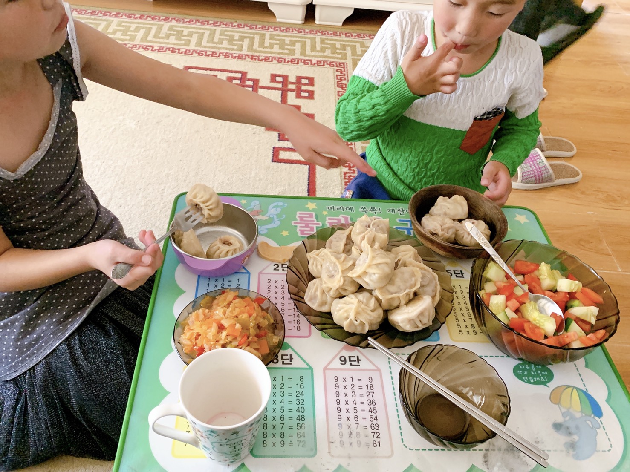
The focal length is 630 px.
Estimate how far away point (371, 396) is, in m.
0.689
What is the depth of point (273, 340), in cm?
71.2
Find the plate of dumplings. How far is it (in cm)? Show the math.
Pixel: (370, 284)
Edges: (289, 263), (452, 305)
Span in pixels = √((452 - 289)² + (305 - 263)²) = 168 px
True span ≈ 19.5 cm
Distance from the camera = focal length · true span / span in pixels = 630 · 19.5 / 168 = 73.1 cm
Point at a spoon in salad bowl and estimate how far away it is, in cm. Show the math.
Pixel: (538, 299)
Edges: (465, 223), (563, 329)
Span in pixels = √((563 - 465)² + (329 - 223)²) = 144 px
True span ≈ 17.7 cm
Distance from the camera = focal length · true span / span in pixels = 630 · 17.7 / 144 = 77.4 cm
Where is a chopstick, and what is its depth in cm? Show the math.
Pixel: (469, 408)
Edges: (367, 338), (547, 464)
Span in pixels = √((547 - 367)² + (464 - 338)²) = 220 px
True span ≈ 22.2 cm
Distance from the camera = focal length · true span / span in pixels = 630 · 22.2 / 220 = 63.6 cm
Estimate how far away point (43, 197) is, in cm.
84.2
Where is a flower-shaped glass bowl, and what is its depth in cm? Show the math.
Pixel: (385, 327)
Edges: (287, 278), (450, 309)
Span in pixels = √((450 - 287)² + (309 - 278)²) = 166 px
True span ≈ 19.8 cm
Distance from the camera = focal length · true span / span in pixels = 630 · 19.8 / 166 = 75.1 cm
